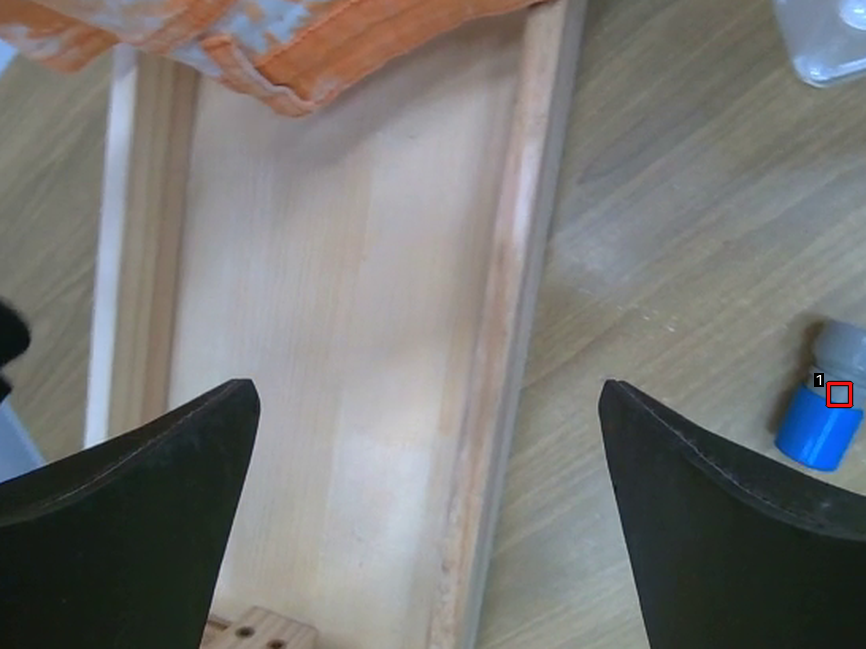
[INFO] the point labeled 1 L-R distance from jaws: 17 cm to the right.
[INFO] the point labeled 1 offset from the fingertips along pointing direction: 6 cm.
